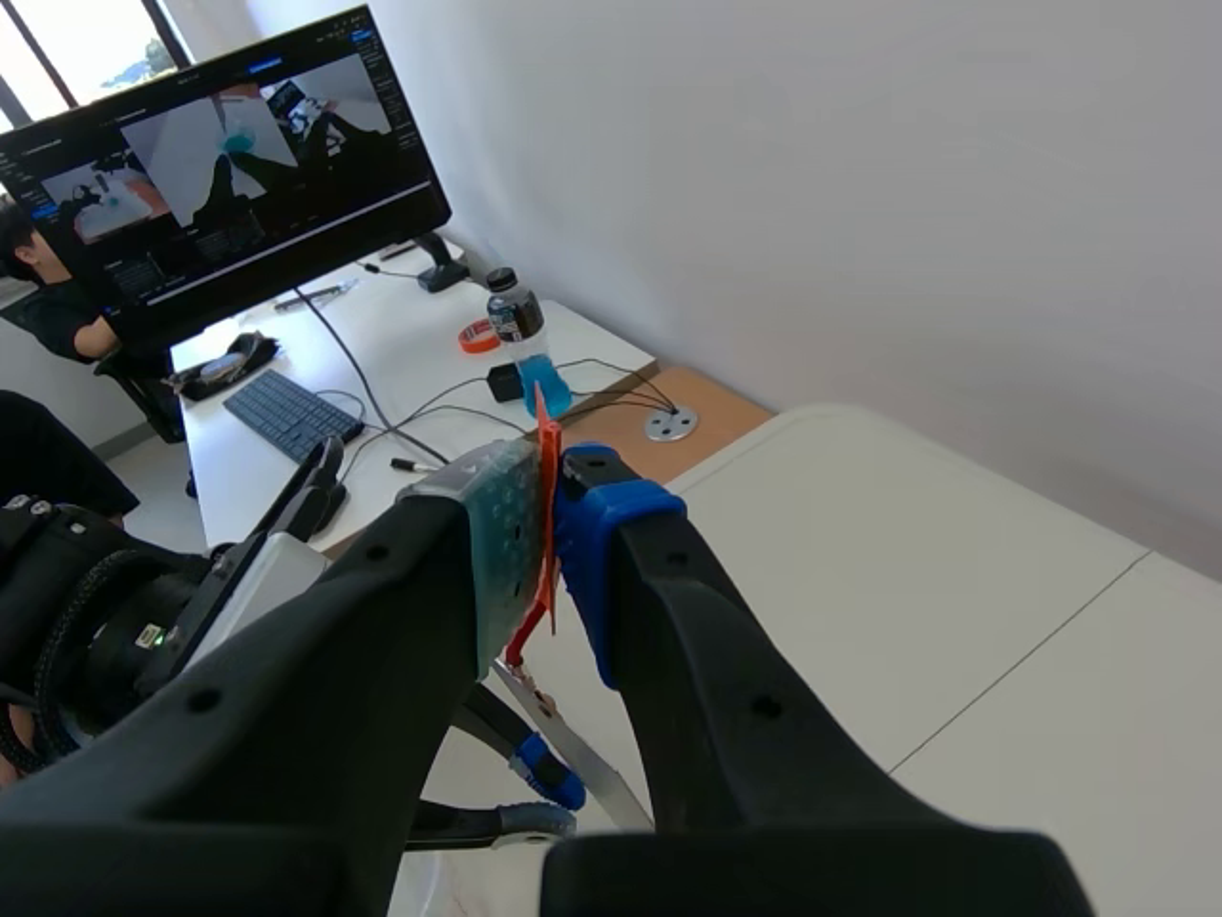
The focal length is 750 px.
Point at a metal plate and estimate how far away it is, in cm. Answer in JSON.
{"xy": [663, 428], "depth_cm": 101.2}
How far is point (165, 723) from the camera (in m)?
0.060
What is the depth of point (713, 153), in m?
0.815
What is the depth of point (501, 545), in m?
0.113
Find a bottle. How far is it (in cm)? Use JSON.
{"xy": [516, 314], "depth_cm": 99.4}
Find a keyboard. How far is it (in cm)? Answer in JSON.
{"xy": [273, 405], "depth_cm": 133.4}
